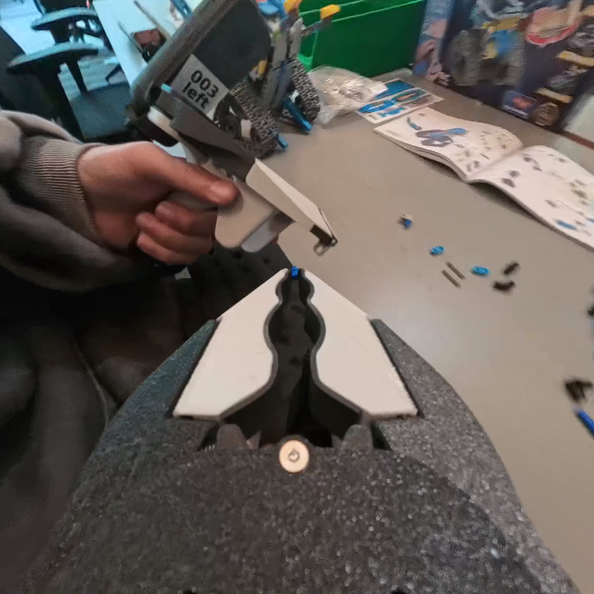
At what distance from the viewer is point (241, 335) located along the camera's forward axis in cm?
8.8

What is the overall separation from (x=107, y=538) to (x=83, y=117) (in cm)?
145.0

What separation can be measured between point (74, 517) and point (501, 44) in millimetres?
683

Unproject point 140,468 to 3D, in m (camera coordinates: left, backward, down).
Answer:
(0.033, -0.053, 0.037)

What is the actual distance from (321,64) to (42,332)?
610mm

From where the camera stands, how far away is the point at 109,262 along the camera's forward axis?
0.641 ft

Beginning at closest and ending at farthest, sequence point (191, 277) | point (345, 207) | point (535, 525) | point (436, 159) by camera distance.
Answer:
1. point (535, 525)
2. point (191, 277)
3. point (345, 207)
4. point (436, 159)

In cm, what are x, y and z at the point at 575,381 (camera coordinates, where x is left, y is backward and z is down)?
(-22.3, -19.9, 6.7)

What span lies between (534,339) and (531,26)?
0.473 m

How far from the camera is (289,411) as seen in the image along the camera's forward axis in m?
0.183

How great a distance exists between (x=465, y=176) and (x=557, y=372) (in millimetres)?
267

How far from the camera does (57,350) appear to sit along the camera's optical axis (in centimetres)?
20.5

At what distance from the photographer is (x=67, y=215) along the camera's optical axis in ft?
0.571

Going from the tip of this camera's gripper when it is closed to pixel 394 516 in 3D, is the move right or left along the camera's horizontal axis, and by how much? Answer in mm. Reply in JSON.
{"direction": "right", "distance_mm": 18}

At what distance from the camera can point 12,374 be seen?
170 millimetres

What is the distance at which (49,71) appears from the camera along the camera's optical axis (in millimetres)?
724

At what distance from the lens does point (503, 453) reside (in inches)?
7.11

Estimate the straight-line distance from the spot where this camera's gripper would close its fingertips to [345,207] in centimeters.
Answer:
21.7

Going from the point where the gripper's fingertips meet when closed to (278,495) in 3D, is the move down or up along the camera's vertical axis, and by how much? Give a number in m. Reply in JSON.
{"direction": "down", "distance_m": 0.052}

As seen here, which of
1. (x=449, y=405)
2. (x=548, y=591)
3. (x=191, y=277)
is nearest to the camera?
(x=548, y=591)

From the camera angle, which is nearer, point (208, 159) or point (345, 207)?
point (208, 159)

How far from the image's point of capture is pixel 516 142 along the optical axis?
37.2 cm

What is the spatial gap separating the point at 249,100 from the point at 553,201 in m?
0.419

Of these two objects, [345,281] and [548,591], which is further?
[345,281]

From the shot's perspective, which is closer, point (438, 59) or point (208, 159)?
point (208, 159)

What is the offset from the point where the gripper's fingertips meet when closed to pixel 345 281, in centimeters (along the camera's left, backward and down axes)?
(-5.2, -11.5, -0.1)

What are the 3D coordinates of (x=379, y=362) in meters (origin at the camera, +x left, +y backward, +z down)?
(-0.026, -0.078, 0.020)
